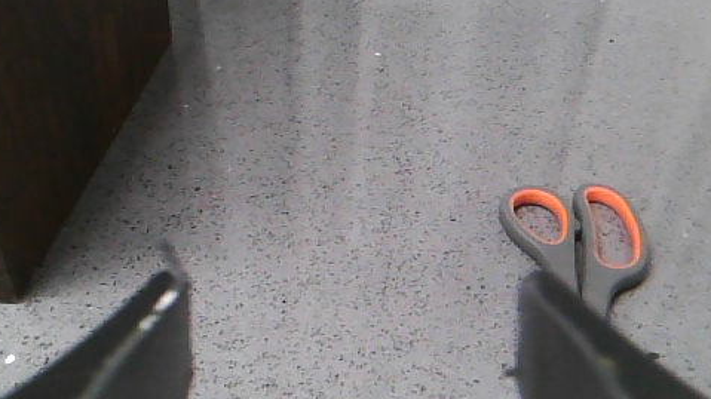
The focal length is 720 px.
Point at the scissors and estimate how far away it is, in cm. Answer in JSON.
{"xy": [573, 257], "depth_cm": 37.5}
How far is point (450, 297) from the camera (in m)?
0.36
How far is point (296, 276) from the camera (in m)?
0.37
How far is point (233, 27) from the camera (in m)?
0.57
